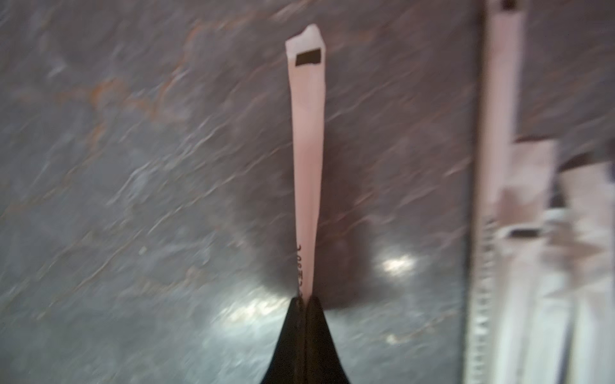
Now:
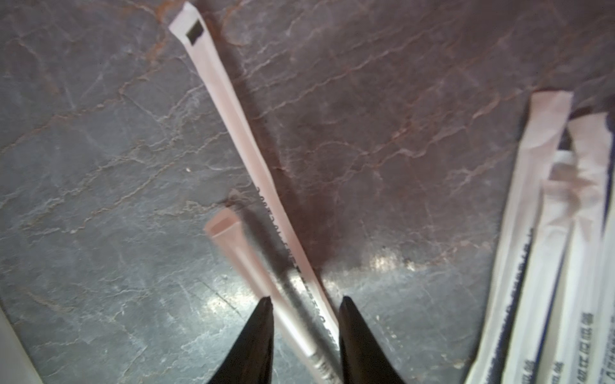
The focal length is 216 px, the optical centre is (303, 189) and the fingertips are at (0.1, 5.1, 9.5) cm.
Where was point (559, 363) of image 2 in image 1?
out of view
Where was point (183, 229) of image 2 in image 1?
[145, 310]
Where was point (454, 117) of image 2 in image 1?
[423, 177]
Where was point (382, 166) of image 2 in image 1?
[347, 235]
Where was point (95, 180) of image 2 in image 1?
[54, 266]
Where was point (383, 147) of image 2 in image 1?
[346, 214]
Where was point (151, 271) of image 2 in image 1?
[120, 352]
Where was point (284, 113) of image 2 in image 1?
[233, 187]
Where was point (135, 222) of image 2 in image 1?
[96, 305]
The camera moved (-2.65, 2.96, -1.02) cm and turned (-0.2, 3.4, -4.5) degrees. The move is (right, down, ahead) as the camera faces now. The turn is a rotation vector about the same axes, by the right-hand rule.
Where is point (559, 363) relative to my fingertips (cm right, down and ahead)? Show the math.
Same point in image 1: out of view, so can't triangulate
Depth by eye ~ 10.8 cm
Right of the camera ~ 12.9 cm
Down from the camera ~ 8.2 cm
Offset = (right, down, depth) - fingertips = (12.9, 8.2, 10.8) - (0.1, 5.1, 9.5) = (12.8, 3.1, 1.3) cm
Between the fingers? no
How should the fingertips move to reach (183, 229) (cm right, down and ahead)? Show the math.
Same point in image 1: (145, 310)
Lens distortion: small
Without the rotation = (145, 310) rotated by (0.2, -3.4, 4.5) degrees = (115, 301)
Shift in y = 301 - 229 = 72 px
Pixels from centre = 301 - 189 = 112 px
Depth = (focal length * move down - pixels from centre * move ahead) / shift = (216 * 2.96 - 112 * (-1.02)) / 72 = (639.36 - (-114.24)) / 72 = 753.6 / 72 = 10.5 cm
Right of the camera = (x - centre x) * depth / focal length = (183 - 303) * 10.5 / 216 = -5.8 cm
Down from the camera = (y - centre y) * depth / focal length = (229 - 189) * 10.5 / 216 = 1.9 cm
Offset = (right, down, depth) - fingertips = (-5.8, 1.9, 10.5) - (0.1, 5.1, 9.5) = (-5.9, -3.2, 1.0) cm
Between the fingers? no
